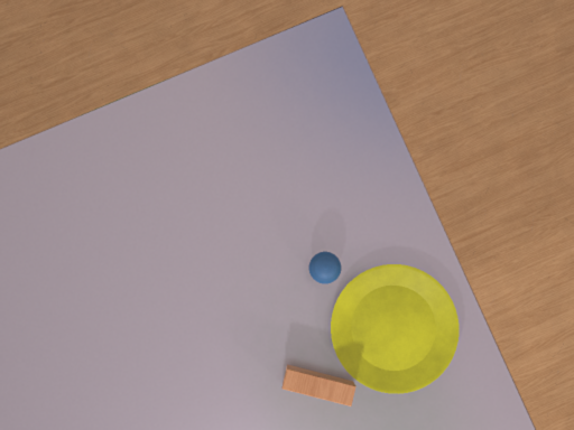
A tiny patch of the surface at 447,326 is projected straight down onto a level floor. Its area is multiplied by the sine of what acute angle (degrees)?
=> 67
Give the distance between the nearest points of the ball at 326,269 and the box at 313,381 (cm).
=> 10.7
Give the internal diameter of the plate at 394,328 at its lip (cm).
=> 15.5
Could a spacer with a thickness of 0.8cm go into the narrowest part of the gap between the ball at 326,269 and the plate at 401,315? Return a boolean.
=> true
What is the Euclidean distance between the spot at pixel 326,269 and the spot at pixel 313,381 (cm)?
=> 13.2
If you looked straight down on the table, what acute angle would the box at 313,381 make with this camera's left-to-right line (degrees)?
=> 14
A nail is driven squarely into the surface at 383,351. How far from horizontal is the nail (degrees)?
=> 90
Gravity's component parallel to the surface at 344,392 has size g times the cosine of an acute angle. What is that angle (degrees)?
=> 90
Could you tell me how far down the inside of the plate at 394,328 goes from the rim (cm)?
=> 1.1
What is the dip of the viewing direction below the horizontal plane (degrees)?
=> 84
